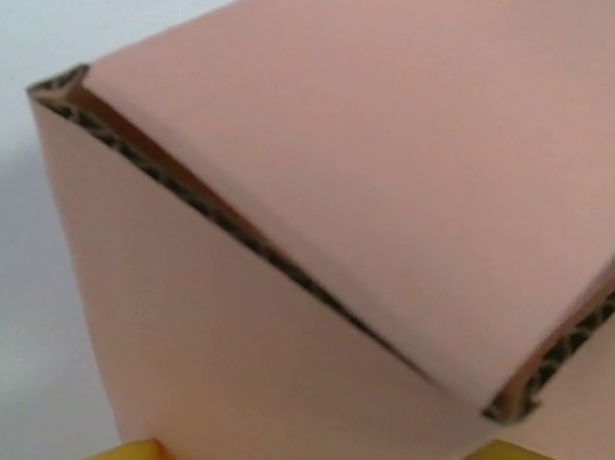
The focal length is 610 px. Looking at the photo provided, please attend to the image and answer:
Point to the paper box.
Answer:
(412, 183)

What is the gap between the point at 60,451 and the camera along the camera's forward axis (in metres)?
0.124

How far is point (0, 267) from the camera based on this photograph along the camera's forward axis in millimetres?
142

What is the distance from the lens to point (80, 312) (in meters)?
0.141

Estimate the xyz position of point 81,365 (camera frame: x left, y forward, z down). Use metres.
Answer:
(0.051, 0.135, 0.030)

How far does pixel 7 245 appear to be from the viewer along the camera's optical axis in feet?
0.478

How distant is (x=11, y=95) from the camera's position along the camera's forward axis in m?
0.171

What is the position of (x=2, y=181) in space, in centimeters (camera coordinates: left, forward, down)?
(7.9, 15.5, -1.3)

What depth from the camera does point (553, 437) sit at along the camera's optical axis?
150mm

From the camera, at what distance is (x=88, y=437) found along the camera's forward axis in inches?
5.00

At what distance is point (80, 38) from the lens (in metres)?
0.188
